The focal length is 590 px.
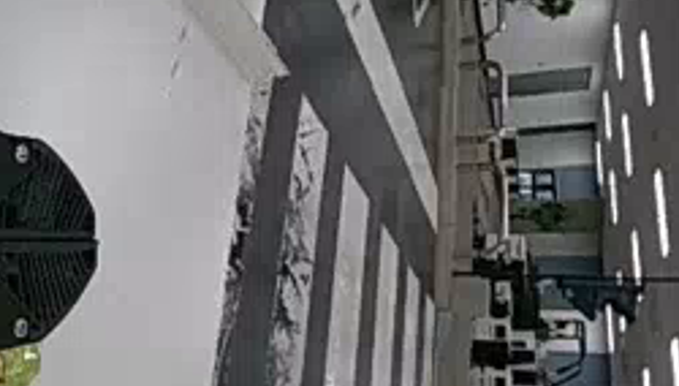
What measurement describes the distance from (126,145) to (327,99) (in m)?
2.883

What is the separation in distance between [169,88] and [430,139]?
620.2 centimetres

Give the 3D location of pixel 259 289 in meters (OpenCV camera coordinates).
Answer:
(-0.328, 0.391, 2.350)

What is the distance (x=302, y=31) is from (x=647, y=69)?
7.395 meters

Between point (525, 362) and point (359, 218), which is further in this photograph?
point (525, 362)

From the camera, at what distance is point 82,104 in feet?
1.302

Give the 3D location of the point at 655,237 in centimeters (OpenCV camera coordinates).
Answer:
(437.8, 64.6, 866.4)

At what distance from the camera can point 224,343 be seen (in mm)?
2047

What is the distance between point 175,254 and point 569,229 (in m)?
14.322

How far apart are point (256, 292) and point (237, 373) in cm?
33.7

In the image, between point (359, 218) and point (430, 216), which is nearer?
point (359, 218)

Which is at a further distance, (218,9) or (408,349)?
(408,349)

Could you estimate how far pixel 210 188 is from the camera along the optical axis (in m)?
0.555

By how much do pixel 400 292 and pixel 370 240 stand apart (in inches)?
38.40

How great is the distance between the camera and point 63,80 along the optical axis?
381 mm

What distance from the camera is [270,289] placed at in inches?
96.31

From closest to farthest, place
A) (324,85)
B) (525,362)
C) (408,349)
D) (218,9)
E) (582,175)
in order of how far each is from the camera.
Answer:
(218,9), (324,85), (408,349), (525,362), (582,175)

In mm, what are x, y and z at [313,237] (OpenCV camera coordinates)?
(-136, 227, 2956)

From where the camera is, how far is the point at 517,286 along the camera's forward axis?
31.202ft

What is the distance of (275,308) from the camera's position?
2.477 m

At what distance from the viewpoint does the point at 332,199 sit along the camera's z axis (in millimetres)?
3266

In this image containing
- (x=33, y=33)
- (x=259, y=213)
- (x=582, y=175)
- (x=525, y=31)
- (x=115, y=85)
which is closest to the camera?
(x=33, y=33)

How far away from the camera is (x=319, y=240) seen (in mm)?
3041
